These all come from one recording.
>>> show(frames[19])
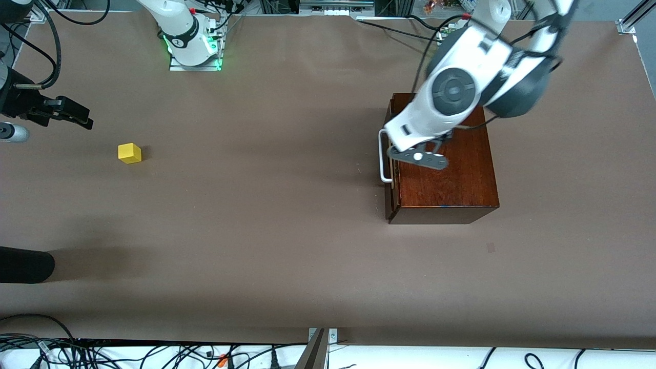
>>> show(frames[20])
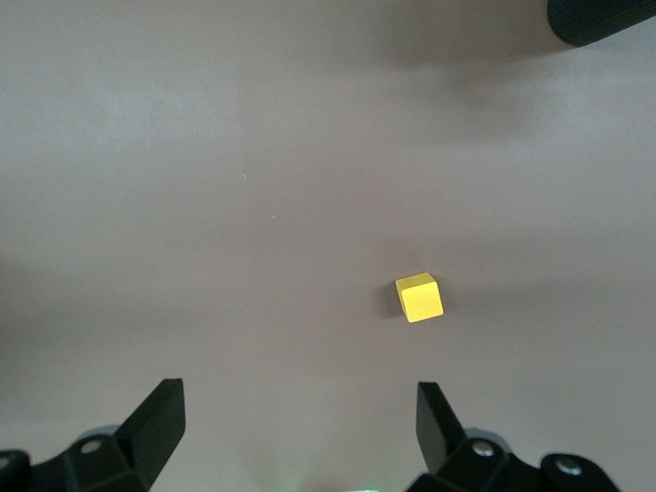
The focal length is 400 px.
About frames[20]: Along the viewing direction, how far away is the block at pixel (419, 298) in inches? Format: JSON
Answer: {"estimate_in": 20.7}
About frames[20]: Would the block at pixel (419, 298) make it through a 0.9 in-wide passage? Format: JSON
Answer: {"estimate": false}
